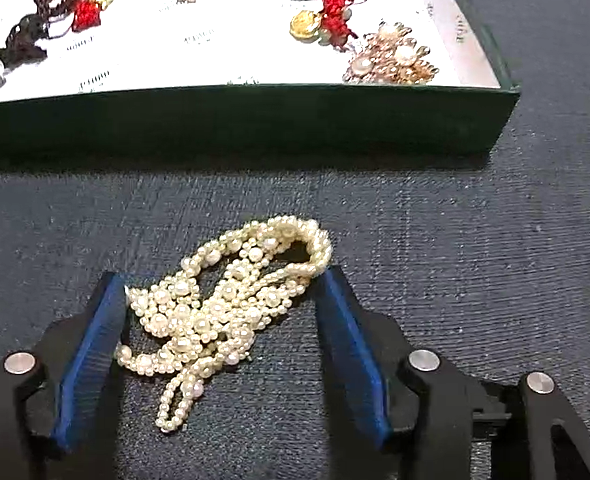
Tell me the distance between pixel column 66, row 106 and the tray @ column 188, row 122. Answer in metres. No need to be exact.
0.05 m

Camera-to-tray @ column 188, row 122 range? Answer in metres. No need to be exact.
0.14 m

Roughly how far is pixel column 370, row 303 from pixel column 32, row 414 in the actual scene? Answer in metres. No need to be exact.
0.10 m

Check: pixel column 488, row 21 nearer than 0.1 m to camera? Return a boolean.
false

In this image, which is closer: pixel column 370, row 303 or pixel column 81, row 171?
pixel column 370, row 303

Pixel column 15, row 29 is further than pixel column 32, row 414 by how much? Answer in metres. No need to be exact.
0.12 m

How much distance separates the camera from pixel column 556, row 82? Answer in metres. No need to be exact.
0.18 m

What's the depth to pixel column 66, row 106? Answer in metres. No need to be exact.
0.13 m

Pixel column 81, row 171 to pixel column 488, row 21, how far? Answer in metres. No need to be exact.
0.24 m

